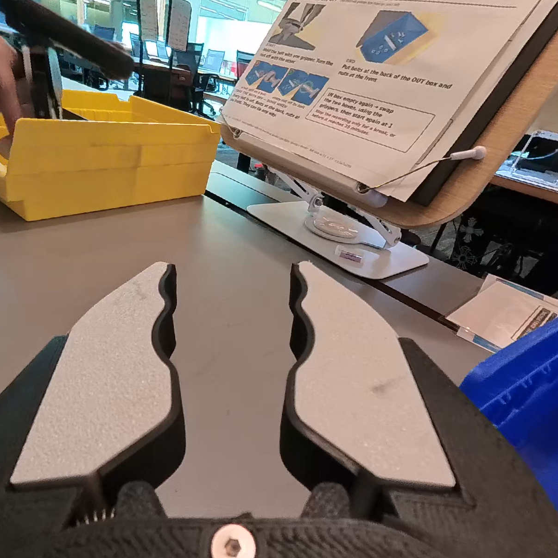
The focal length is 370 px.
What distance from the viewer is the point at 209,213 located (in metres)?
0.50

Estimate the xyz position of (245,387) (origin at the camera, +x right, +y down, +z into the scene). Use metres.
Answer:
(-0.024, 0.071, 0.240)

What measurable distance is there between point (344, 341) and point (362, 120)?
0.34m

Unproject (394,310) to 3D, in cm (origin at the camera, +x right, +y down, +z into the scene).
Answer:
(11.1, 3.2, 38.7)

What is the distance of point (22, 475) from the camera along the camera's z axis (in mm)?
56

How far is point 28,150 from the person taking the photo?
318 millimetres

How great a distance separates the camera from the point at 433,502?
0.204 ft

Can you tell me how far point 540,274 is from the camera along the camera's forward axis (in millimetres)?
1761

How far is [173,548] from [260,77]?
514 millimetres

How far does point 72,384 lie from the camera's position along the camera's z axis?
0.240ft

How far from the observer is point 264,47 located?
0.49m

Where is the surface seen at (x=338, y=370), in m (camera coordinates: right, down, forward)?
(0.012, 0.021, 0.085)

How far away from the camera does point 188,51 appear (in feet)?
11.23

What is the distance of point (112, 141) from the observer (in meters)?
0.39
